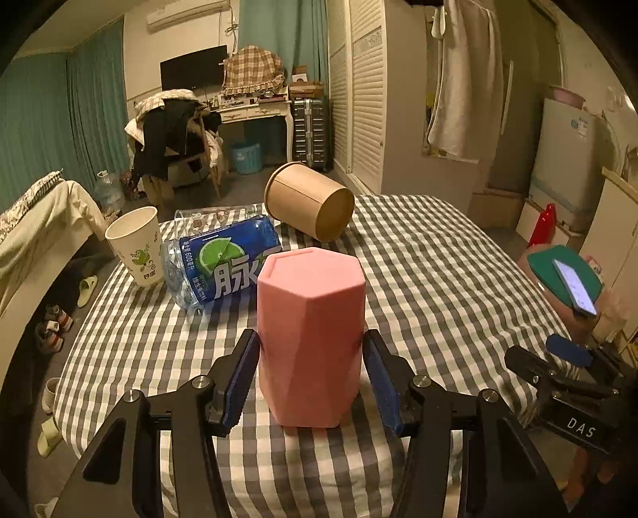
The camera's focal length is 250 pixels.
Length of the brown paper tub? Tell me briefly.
close to 0.112 m

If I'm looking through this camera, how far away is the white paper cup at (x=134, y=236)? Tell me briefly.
Around 0.204 m.

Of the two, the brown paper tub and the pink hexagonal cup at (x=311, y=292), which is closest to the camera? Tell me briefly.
The pink hexagonal cup, it seems.

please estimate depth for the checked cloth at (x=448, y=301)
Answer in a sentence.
It's about 0.213 m away.

